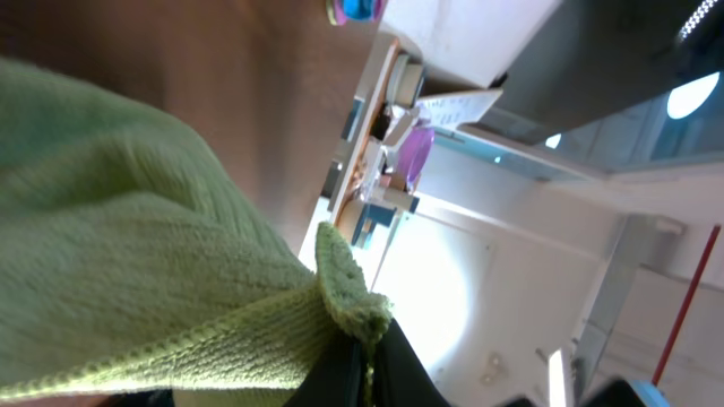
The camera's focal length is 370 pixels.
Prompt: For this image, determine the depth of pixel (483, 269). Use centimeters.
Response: 339.1

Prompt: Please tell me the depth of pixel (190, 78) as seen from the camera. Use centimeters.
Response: 29.7

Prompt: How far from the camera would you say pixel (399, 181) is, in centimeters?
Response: 192.0

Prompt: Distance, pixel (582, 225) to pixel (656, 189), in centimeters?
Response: 120.7

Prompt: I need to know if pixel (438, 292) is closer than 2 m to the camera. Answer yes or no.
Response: no

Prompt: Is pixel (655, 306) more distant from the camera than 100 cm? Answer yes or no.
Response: yes

